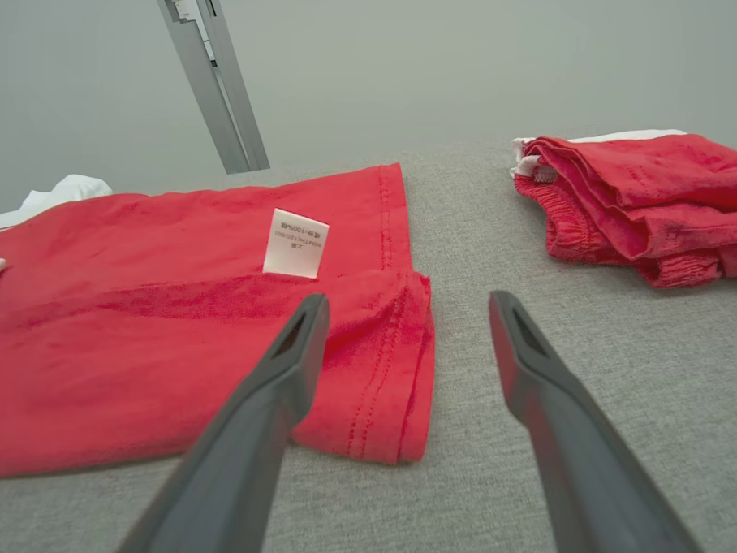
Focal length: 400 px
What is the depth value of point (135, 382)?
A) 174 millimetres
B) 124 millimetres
A
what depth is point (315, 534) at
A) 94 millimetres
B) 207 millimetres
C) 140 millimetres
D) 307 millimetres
C
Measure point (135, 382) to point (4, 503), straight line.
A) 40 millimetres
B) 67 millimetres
B
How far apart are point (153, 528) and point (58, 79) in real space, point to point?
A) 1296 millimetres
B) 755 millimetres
B
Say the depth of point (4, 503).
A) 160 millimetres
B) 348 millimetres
A
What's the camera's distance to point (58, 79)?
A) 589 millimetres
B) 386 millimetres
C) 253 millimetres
A
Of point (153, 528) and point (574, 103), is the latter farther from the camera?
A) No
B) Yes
B
